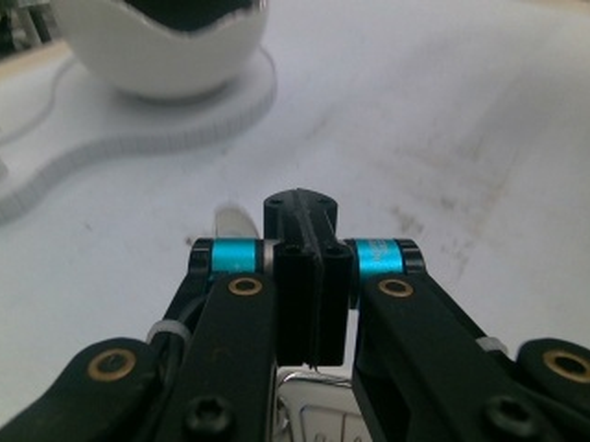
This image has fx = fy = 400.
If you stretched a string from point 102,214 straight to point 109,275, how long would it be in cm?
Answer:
Approx. 4.3 cm.
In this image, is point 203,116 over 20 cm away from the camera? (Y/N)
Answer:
Y.
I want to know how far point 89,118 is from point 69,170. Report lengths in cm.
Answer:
Approx. 4.1 cm.
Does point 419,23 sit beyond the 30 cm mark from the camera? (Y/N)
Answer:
Y.
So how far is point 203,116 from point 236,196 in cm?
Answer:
Approx. 6.7 cm.
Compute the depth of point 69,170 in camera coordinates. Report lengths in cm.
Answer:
Approx. 22.8 cm.
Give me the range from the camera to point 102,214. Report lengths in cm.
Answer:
Approx. 21.1 cm.
